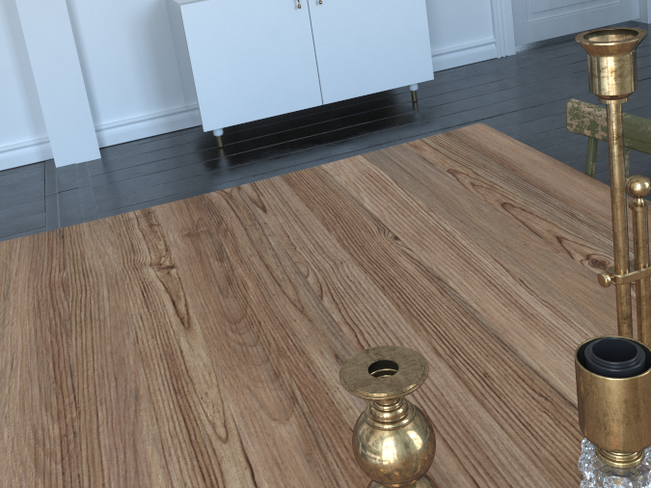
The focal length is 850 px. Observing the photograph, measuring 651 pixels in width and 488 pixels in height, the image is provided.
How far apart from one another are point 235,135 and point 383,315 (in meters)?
3.27

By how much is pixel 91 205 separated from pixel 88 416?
2770mm

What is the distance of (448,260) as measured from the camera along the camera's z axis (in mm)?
1207

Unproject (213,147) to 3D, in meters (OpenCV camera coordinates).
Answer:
(-0.55, -0.47, 4.15)

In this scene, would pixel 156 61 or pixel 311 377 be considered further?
pixel 156 61

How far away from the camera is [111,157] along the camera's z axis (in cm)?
422

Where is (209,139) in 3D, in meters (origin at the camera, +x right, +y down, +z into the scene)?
(-0.59, -0.53, 4.27)

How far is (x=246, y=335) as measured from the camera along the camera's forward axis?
1.10m

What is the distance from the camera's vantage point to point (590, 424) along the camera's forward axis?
44cm

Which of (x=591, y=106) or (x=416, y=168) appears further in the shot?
(x=416, y=168)

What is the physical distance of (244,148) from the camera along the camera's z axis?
160 inches

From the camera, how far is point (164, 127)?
4.46m

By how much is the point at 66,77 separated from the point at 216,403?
340 centimetres

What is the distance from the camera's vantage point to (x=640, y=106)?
3811 mm

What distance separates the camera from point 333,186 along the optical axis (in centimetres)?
152

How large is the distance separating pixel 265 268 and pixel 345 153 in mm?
2569

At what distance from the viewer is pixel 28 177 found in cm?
412

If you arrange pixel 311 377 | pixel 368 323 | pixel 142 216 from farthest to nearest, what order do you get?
1. pixel 142 216
2. pixel 368 323
3. pixel 311 377

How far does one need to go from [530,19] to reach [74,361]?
445 cm

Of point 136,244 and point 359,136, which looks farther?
point 359,136

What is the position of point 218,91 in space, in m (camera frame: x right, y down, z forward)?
(-0.50, -0.71, 3.93)

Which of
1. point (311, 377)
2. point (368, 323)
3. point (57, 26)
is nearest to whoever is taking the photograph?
point (311, 377)

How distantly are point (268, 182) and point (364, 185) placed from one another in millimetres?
192
